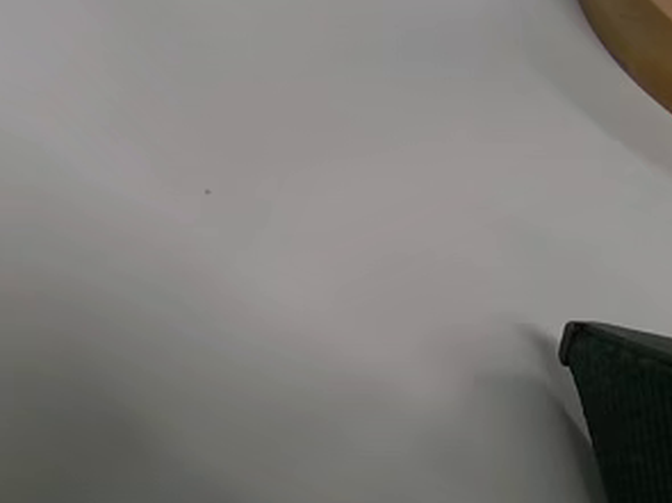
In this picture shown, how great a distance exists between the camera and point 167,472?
3.86 inches

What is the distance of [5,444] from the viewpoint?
9.7 cm

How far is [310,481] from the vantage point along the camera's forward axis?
0.100 meters

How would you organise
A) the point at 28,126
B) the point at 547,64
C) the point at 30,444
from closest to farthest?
1. the point at 30,444
2. the point at 28,126
3. the point at 547,64

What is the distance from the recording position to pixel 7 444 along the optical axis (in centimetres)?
9.7

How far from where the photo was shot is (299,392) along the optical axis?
0.354 feet

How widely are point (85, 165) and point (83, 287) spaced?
0.081 feet

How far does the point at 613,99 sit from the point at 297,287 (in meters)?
0.079

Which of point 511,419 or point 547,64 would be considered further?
point 547,64

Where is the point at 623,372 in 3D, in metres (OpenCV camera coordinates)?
(0.027, 0.012, 0.093)

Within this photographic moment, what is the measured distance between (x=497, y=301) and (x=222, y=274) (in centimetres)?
3.7

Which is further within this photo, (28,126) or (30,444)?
(28,126)

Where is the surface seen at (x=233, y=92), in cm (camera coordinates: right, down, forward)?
(-1.7, -2.6, 14.9)

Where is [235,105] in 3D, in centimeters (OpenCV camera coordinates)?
(-1.7, -2.4, 14.6)

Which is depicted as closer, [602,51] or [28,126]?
[28,126]

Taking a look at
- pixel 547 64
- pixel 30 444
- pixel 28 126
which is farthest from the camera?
pixel 547 64

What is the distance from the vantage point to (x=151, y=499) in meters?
0.095

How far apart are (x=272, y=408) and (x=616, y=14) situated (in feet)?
0.358

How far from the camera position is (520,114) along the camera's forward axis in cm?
16.1

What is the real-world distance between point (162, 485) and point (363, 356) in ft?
0.100

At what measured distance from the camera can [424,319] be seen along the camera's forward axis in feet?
0.390

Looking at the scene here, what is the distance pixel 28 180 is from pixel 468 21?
0.093m

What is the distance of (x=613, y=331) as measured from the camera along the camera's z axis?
0.096 meters
